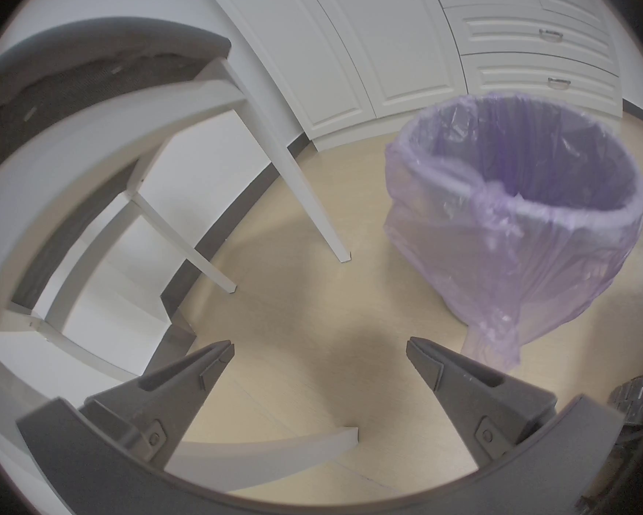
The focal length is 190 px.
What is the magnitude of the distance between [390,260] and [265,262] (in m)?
0.362

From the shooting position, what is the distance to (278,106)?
0.980 m

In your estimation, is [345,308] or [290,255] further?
[290,255]

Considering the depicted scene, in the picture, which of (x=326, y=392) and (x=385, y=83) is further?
(x=385, y=83)

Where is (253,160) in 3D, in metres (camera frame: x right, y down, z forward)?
(-0.366, -0.519, 0.916)

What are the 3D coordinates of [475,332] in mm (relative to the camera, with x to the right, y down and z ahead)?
(221, 110, 219)

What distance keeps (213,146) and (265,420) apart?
1.017m

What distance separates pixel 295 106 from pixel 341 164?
16.86 inches

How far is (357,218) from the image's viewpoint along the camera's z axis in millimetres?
493

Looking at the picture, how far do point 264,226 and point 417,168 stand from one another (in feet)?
2.238

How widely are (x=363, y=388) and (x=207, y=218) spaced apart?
857 millimetres

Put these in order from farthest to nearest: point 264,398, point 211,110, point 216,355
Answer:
point 264,398, point 211,110, point 216,355

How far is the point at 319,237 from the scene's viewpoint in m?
0.520

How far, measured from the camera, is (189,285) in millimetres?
713

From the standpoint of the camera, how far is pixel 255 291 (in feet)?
1.644

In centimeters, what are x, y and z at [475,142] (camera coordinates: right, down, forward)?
(19.6, -14.2, 17.5)

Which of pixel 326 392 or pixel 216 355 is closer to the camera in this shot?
pixel 216 355

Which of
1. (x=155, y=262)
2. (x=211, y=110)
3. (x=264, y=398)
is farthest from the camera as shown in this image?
(x=155, y=262)

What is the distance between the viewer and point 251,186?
92.8 cm

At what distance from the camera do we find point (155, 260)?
1.975ft

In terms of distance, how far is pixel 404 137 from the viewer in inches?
5.99

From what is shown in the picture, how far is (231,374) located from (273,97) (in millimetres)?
1389

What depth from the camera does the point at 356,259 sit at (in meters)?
0.411
